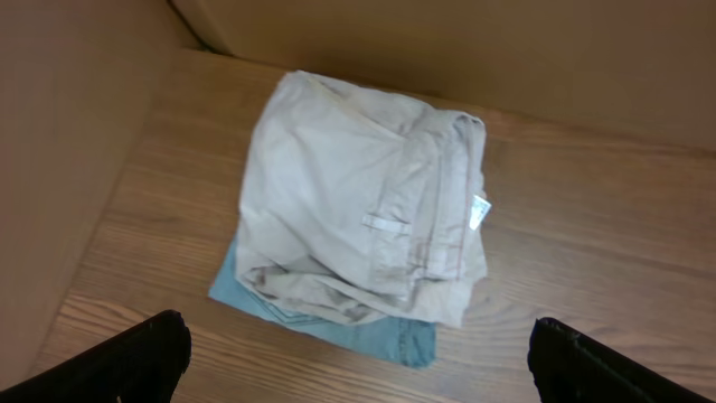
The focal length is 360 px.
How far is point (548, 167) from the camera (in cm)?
48.6
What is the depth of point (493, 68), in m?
0.42
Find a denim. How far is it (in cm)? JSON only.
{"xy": [337, 322], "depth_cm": 39.1}
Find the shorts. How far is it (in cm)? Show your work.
Position in the image: (358, 213)
Opposite edges: (331, 341), (399, 94)
Size in pixels = √((399 - 331)² + (341 - 94)²) = 256 px
Real size ≈ 29.0 cm
Depth = focal length · real size / size in pixels = 360 · 29.0 / 256 = 40.8 cm
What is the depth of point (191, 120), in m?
0.52
